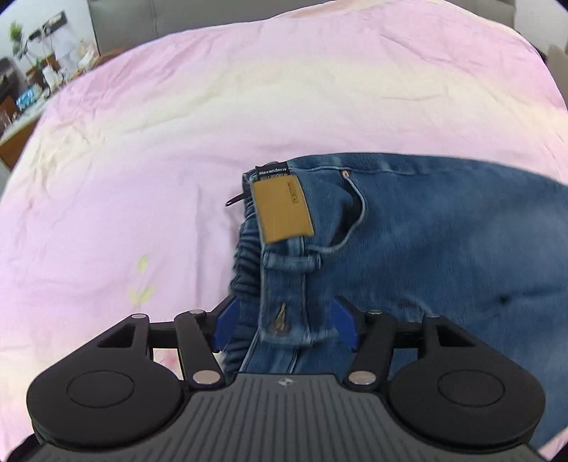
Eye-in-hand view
1. Camera distance of the spot at pixel (140, 275)? I need it in centimetres. Tell me briefly.
About 25.4 centimeters from the camera.
2. Give me the depth of the spot at pixel (378, 53). I need it in centimetres. Tell me briefly.
44.8 centimeters from the camera.
3. how far the spot at pixel (378, 53) from the spot at pixel (140, 275)
I need it in centimetres. Tell me briefly.
Close to 61.2 centimeters.
4. quick check: the spot at pixel (372, 94) or the spot at pixel (421, 150) closer to cam? Tell me briefly.
The spot at pixel (421, 150) is nearer the lens.
5. Depth reading at the spot at pixel (482, 105)? I need it in centimetres. Tell me briefly.
Approximately 38.3 centimeters.
6. Which one's nearer, the spot at pixel (189, 271) or the spot at pixel (209, 78)? Tell me briefly.
It looks like the spot at pixel (189, 271) is nearer.
7. I need the actual distance from the spot at pixel (372, 94) to the spot at pixel (482, 105), not the on-screen one. I need it in centimetres. Tell me briefly.
I'd say 26.8 centimeters.
8. How far does the spot at pixel (421, 150) sit from the spot at pixel (209, 78)? I need it in centimetres. Tell me briefly.
Around 39.6 centimeters.
